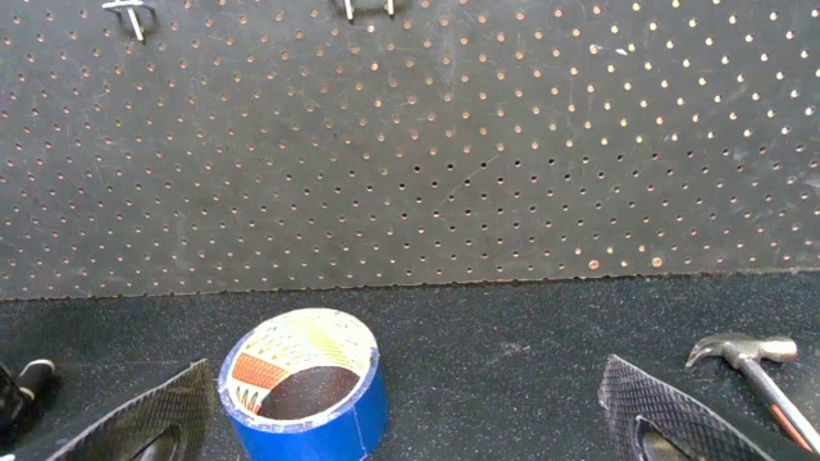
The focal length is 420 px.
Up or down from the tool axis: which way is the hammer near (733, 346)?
Down
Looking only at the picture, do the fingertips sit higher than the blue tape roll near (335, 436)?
Yes
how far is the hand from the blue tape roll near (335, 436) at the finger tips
150 millimeters
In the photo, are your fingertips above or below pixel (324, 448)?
Above
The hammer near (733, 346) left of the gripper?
No
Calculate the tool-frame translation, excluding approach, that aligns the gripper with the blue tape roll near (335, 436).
40 millimeters left / 126 millimeters down
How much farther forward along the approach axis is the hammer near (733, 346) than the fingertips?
136 millimeters
